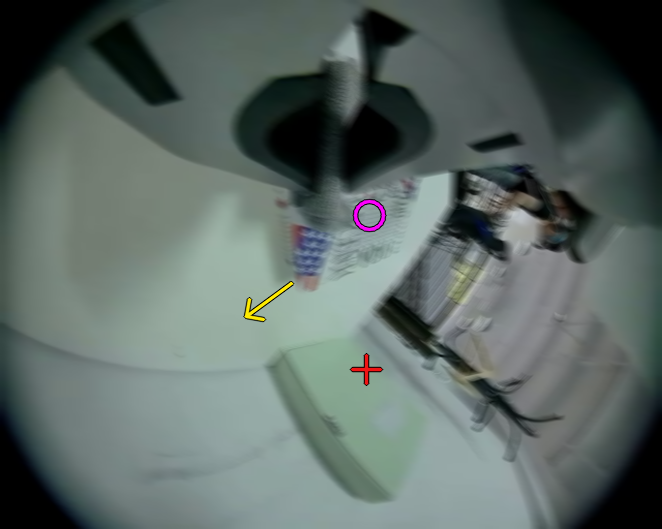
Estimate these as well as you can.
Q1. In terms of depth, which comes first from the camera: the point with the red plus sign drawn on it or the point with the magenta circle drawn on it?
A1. point with the magenta circle drawn on it

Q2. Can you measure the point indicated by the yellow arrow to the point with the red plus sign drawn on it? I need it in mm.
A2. 316

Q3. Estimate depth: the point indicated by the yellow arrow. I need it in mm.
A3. 175

